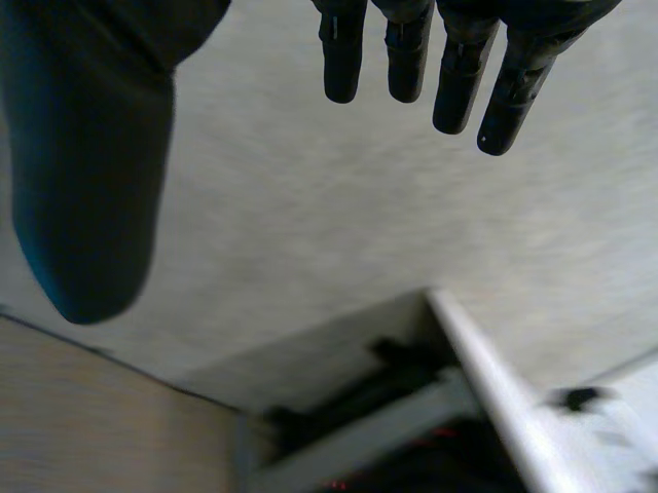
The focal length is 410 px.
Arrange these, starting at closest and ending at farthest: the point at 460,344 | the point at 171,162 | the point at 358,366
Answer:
1. the point at 171,162
2. the point at 460,344
3. the point at 358,366

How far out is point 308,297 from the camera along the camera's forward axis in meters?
1.057

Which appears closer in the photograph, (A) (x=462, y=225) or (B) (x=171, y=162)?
(B) (x=171, y=162)

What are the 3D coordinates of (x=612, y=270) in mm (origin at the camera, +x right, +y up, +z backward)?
(878, -84, -1228)

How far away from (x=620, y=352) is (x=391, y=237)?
4.140 feet

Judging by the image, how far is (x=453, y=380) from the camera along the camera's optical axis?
3.100ft

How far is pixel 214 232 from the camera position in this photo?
874mm

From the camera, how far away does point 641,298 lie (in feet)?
4.454

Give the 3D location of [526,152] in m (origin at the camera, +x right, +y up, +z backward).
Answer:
(0.445, 0.200, -0.889)

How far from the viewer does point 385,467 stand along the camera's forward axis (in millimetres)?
949

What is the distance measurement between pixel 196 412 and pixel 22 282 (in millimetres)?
588

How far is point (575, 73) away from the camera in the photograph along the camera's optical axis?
791mm

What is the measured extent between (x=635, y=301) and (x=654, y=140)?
67.9cm

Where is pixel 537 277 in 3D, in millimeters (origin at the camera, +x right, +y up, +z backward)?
(621, -102, -1182)

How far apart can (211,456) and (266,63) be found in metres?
1.046

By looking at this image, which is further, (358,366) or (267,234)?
(358,366)

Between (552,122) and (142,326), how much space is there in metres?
1.063

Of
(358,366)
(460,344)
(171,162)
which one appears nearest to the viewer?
(171,162)

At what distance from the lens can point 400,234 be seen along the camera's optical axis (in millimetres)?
973

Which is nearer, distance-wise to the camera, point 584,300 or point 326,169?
point 326,169

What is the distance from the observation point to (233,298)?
100.9cm

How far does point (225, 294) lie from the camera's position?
994 millimetres

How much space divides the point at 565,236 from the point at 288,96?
0.844 m
